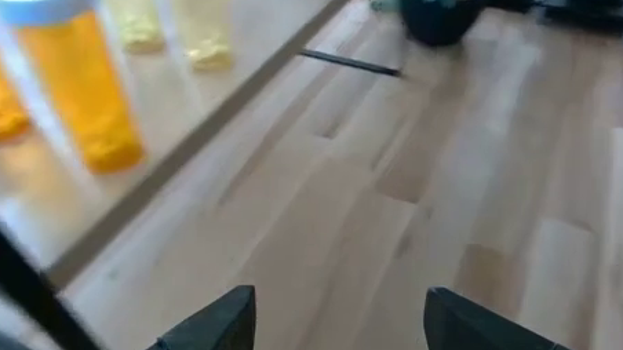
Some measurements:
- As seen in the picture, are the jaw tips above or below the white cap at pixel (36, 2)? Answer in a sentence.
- The jaw tips appear below the white cap at pixel (36, 2) in the picture.
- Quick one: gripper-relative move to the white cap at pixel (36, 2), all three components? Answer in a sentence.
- Along the gripper's own axes, the white cap at pixel (36, 2) is offset from the fingertips by 0.090 m to the left, 0.074 m up and 0.048 m forward.
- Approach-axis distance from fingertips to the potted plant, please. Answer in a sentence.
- Along the gripper's pointing direction, the potted plant lies ahead of the fingertips by 0.399 m.
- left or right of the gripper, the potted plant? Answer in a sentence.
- In the photo, the potted plant is found to the right of the gripper.
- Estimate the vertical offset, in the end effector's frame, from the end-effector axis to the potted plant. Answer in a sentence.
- According to the wrist camera, the potted plant sits relative to the claw's center line at 0.117 m up.
